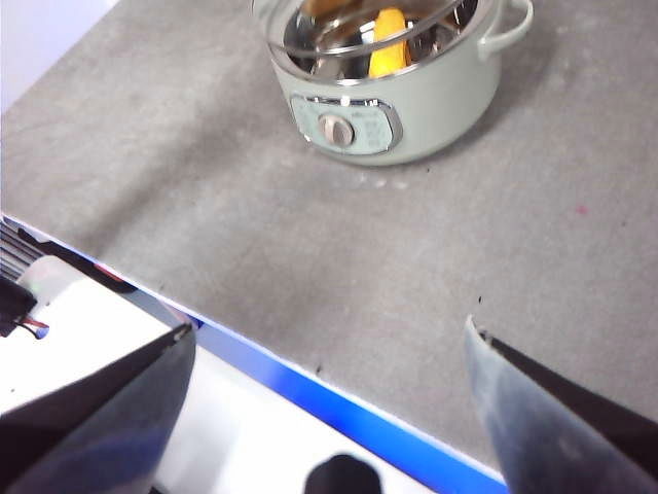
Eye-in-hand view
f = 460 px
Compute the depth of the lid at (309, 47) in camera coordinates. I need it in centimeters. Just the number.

54.0

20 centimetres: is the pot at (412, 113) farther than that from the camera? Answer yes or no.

Yes

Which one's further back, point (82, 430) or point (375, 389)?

point (375, 389)

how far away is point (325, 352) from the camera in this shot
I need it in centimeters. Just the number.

43.9

